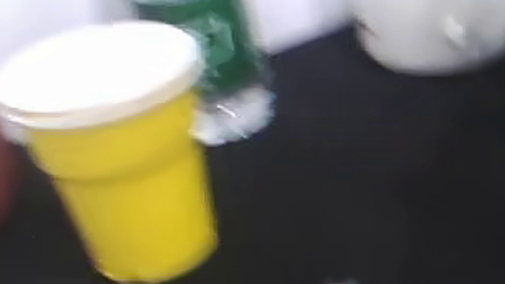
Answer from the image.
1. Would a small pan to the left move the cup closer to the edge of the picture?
No
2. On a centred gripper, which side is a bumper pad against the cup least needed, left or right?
Right
